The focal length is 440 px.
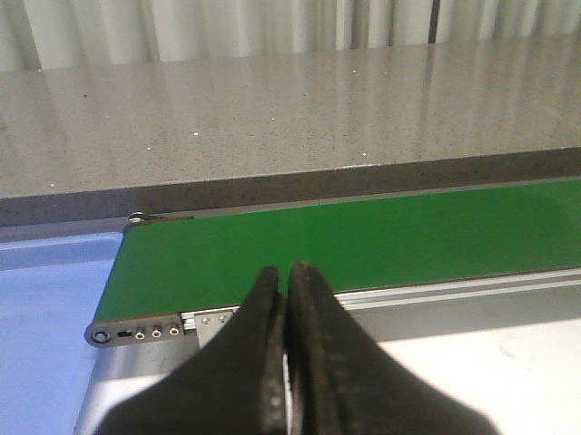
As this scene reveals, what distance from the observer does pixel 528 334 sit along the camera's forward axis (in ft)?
1.422

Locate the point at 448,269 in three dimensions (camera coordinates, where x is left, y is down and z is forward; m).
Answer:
(-0.146, 0.067, 0.417)

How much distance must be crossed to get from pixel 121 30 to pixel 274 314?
3.704ft

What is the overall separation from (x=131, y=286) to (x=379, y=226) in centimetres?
26.0

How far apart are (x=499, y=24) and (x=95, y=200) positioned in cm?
107.9

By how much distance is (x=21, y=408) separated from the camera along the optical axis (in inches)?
15.25

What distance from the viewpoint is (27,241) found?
1.836 feet

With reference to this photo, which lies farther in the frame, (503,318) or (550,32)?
(550,32)

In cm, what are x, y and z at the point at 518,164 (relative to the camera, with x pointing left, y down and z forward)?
(-29.2, -4.2, 57.5)

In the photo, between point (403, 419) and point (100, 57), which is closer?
point (403, 419)

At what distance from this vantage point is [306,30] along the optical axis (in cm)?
110.3

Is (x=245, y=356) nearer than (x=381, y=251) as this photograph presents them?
Yes

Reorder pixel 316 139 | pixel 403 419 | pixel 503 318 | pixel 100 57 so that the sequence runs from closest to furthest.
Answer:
pixel 403 419, pixel 503 318, pixel 316 139, pixel 100 57

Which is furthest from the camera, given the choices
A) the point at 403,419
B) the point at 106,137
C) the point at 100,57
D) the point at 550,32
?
the point at 550,32

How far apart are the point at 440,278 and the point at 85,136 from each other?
0.555 meters

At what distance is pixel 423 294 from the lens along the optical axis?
40.5 centimetres

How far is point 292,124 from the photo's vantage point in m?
0.689

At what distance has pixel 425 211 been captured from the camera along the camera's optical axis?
503 millimetres

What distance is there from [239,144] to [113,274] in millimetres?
266

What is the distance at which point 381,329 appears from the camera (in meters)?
0.449

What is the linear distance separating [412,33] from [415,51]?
0.273 ft

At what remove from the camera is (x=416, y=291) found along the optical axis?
40.2cm

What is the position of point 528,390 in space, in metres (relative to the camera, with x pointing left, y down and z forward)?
(-0.203, 0.165, 0.383)
